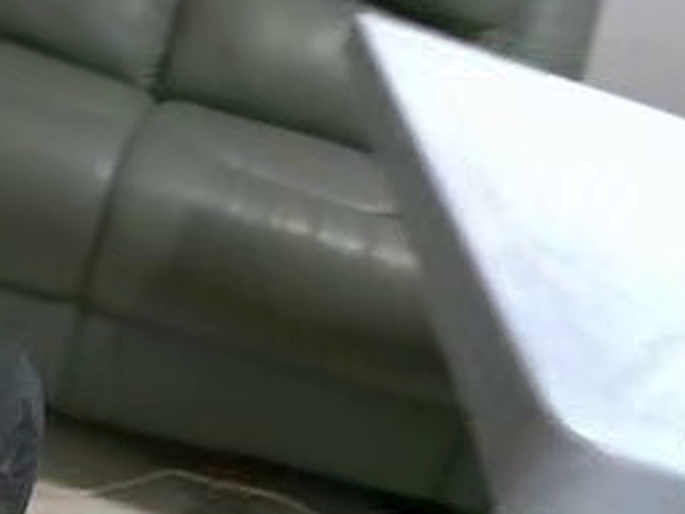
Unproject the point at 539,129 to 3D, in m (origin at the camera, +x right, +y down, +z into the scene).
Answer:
(0.143, -0.092, 0.791)

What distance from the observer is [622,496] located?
1.207 ft

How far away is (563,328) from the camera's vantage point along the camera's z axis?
46.0 cm

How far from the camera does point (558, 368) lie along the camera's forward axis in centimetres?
41.6

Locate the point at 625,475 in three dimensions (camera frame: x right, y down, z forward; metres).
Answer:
(0.096, 0.074, 0.367)

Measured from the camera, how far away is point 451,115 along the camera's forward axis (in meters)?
0.740

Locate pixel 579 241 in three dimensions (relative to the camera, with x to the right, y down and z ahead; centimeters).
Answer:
(13.0, -0.8, 59.6)

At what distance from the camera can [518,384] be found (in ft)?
1.332

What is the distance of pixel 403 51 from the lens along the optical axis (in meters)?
0.859

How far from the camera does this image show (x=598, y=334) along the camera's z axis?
469mm

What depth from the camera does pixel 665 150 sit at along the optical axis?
0.876m

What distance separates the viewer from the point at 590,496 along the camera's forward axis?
36.9 cm
